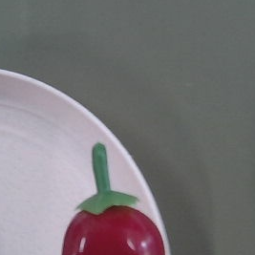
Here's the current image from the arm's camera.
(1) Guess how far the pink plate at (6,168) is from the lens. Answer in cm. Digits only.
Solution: 27.6
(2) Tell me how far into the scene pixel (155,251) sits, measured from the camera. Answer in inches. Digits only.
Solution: 5.0
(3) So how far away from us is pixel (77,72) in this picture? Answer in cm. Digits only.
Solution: 28.9
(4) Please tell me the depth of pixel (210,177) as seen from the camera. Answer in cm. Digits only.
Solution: 27.1
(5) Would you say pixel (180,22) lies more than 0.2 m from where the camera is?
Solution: yep
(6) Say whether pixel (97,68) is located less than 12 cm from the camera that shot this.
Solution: nope
